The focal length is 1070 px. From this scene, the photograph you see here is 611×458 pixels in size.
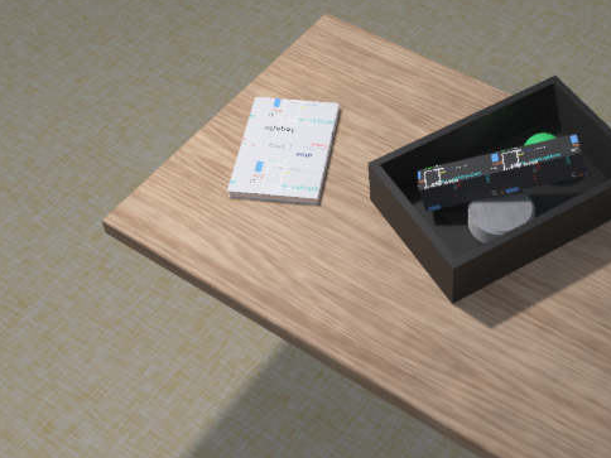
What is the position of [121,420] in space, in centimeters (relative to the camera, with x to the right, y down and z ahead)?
(-35.0, 36.6, 208.7)

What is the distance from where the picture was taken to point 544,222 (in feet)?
4.26

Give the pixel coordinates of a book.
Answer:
[284, 152]

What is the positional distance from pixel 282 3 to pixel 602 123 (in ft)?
5.13

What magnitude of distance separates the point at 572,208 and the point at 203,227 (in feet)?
1.58

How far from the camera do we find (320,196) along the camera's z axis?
1451mm

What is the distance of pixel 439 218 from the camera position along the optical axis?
1.41m

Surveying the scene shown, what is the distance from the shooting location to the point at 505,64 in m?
2.60

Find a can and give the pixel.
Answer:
[499, 215]

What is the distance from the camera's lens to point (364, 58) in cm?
161.3

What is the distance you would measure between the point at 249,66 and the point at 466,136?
1326mm

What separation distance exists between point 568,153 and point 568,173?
2.9cm

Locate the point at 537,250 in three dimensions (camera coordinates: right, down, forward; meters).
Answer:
(0.292, 0.027, 1.338)

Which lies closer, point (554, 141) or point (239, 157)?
point (554, 141)

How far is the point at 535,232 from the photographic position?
1305 millimetres

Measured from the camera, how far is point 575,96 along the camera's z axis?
1424mm

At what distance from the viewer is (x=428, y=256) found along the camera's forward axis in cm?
132.7

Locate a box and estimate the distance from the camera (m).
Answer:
(501, 172), 1.340 m
